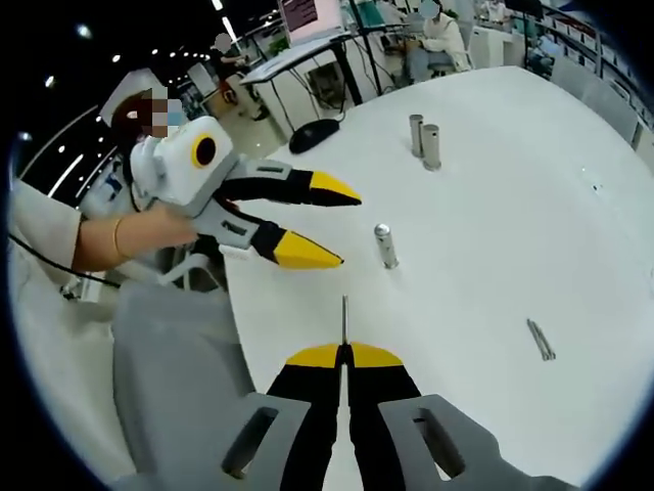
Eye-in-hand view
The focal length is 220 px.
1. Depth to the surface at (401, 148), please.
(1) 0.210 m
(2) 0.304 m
2
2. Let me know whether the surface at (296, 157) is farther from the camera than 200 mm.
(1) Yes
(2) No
1
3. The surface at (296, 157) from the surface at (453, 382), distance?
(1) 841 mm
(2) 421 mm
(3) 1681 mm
2
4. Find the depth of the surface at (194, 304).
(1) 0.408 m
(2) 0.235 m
2
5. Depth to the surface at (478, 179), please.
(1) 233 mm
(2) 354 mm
1
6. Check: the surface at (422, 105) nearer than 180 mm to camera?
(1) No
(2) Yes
1
